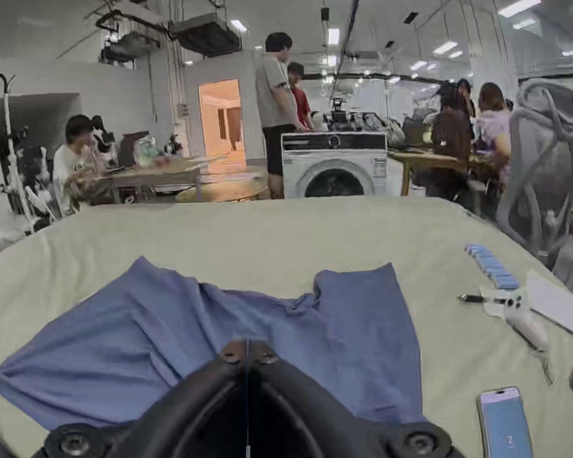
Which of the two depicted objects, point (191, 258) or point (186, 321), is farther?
point (191, 258)

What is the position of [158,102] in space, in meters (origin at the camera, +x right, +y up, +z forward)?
(-3.048, 3.204, 5.123)

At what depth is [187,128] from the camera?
5860 millimetres

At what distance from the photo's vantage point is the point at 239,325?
35.7cm

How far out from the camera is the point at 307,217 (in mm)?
863

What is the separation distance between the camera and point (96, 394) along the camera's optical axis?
206mm

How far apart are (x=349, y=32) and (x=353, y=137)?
6.38m

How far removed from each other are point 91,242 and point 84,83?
5156mm

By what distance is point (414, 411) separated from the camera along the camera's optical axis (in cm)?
20.8

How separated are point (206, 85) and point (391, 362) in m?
6.96

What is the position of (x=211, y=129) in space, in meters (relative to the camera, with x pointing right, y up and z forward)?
(-1.921, 2.645, 6.064)

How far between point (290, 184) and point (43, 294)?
125.6 centimetres

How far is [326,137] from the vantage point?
1.28 metres

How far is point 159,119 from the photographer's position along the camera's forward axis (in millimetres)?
5265

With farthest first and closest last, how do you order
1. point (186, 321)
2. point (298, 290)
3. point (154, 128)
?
1. point (154, 128)
2. point (298, 290)
3. point (186, 321)

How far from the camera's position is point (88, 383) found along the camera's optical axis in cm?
21.8

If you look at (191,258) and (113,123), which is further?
(113,123)

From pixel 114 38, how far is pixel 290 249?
6206 mm

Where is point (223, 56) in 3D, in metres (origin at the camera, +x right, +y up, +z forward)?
(-1.429, 4.406, 5.253)

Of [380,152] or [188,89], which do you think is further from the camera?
[188,89]

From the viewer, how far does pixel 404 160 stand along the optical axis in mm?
1249

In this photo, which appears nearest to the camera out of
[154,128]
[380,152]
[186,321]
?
[186,321]

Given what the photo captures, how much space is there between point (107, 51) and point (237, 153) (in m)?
4.20
